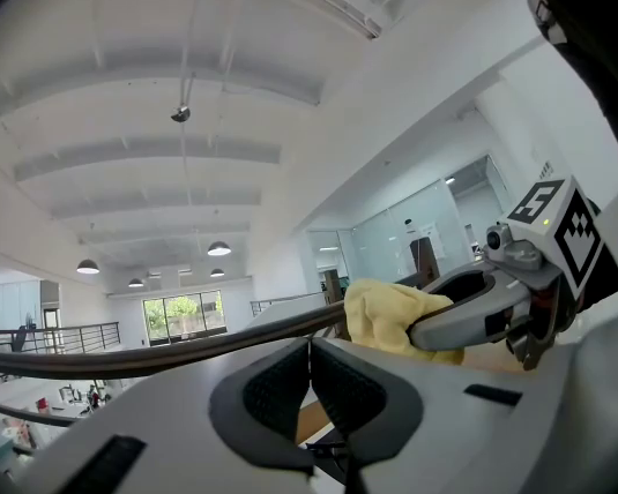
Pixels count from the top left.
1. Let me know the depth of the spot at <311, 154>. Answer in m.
About 2.43 meters from the camera.
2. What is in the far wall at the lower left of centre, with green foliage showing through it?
It is a window with dark frames.
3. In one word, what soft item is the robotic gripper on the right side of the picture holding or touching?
Cloth
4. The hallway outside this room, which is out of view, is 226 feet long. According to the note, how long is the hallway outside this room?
The hallway is 226 feet long.
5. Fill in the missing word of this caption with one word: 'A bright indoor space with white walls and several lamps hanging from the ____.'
Ceiling
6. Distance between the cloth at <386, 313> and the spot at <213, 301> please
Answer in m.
approx 6.81 meters
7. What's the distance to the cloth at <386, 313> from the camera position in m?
It's 0.13 meters away.
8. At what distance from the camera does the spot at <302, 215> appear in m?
The camera is 2.82 meters from the spot at <302, 215>.
